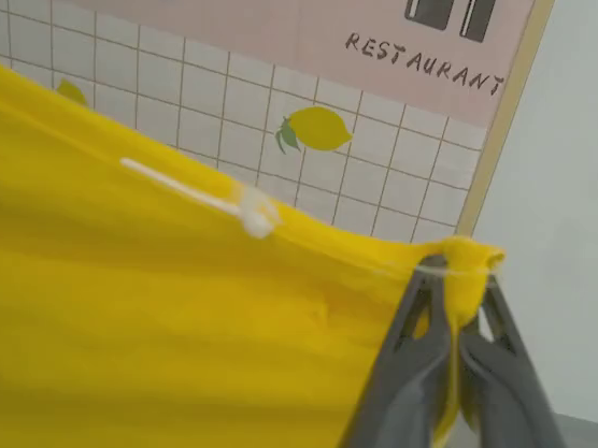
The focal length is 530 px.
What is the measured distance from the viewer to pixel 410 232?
0.648 m

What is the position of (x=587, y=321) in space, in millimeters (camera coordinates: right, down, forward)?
(473, 165, 800)

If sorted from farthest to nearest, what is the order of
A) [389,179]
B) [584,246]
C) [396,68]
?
1. [584,246]
2. [389,179]
3. [396,68]

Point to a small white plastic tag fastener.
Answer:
[218,202]

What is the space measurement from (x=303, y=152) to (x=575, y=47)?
1.249ft

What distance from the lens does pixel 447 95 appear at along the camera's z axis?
1.860 ft

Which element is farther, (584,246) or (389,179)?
(584,246)

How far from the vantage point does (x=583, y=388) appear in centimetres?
86.0

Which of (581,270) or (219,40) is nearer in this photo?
(219,40)

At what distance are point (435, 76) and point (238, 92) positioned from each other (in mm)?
223

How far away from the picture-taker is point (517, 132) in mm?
696

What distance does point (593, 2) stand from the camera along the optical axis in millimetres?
605

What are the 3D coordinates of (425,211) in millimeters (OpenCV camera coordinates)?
(152, -15, 630)

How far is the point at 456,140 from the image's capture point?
1.918 feet

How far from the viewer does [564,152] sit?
695 mm

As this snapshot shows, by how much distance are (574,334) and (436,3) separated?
598 millimetres

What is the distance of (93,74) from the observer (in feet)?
2.203

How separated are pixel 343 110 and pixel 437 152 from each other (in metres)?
0.116
